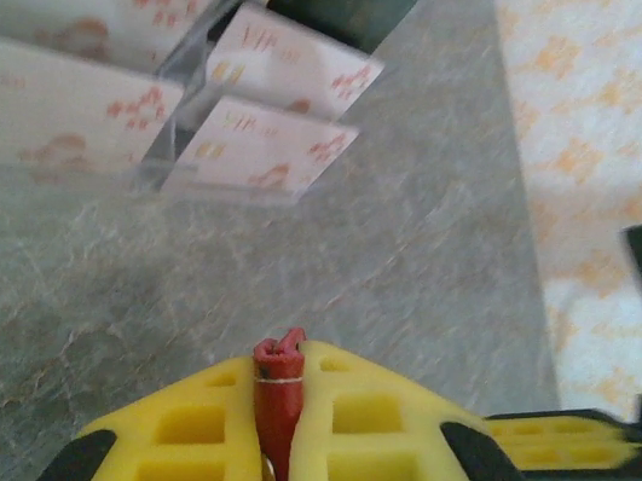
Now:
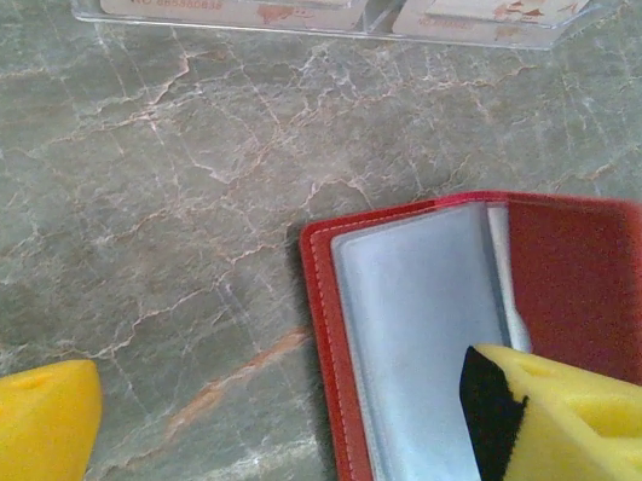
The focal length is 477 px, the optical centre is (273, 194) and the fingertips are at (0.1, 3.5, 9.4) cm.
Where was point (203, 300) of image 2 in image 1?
out of view
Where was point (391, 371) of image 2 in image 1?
out of view
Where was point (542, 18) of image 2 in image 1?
[285, 186]
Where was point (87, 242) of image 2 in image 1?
out of view
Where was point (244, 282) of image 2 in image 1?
out of view
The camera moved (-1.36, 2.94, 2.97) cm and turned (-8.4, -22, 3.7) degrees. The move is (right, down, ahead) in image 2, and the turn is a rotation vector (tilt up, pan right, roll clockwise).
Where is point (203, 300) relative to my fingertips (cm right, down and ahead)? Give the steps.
In image 1: out of view, so can't triangulate
Depth by eye ~ 14.6 cm
Right of the camera = (x - centre x) * depth / focal length = (203 - 273) * 14.6 / 477 = -2.1 cm
Down from the camera = (y - centre y) * depth / focal length = (300 - 194) * 14.6 / 477 = 3.2 cm
Offset = (right, down, depth) - fingertips = (-2.1, 3.2, 14.6) - (0.1, 3.5, 9.4) = (-2.2, -0.3, 5.2) cm
Between the fingers? no
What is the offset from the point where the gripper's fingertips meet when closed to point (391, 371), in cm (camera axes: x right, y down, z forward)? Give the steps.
In image 1: out of view, so can't triangulate
Depth by eye ~ 16.0 cm
Right of the camera = (x - centre x) * depth / focal length = (391 - 273) * 16.0 / 477 = 4.0 cm
Down from the camera = (y - centre y) * depth / focal length = (371 - 194) * 16.0 / 477 = 5.9 cm
Offset = (right, down, depth) - fingertips = (4.0, 5.9, 16.0) - (0.1, 3.5, 9.4) = (3.9, 2.4, 6.6) cm
Between the fingers? no
